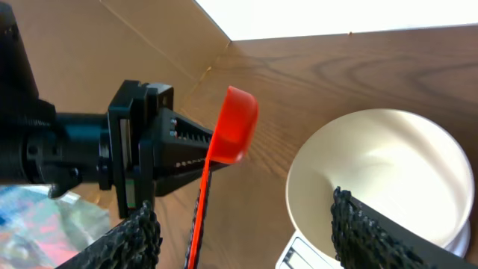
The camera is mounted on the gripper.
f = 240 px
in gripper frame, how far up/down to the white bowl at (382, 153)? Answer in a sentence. The gripper's vertical error to the white bowl at (382, 153), expressed in its own frame, is 6.9 centimeters down.
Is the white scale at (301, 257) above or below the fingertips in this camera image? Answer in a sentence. In the camera image, the white scale at (301, 257) is below the fingertips.
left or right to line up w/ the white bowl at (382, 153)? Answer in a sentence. Aligning the TCP with the white bowl at (382, 153) requires a shift to the right.
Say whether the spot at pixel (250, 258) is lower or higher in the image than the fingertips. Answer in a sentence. The spot at pixel (250, 258) is lower in the image.
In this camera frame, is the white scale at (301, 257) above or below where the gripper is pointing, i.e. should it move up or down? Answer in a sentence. In the wrist camera image, pointing straight at the white scale at (301, 257) requires the gripper to move down.
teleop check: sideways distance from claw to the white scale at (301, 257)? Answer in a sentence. Compared with the fingertips, the white scale at (301, 257) sits off to the side by 8.4 centimeters right.
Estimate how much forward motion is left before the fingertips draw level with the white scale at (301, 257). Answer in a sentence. For the fingertips to be even with the white scale at (301, 257), the arm must advance 15.0 centimeters.
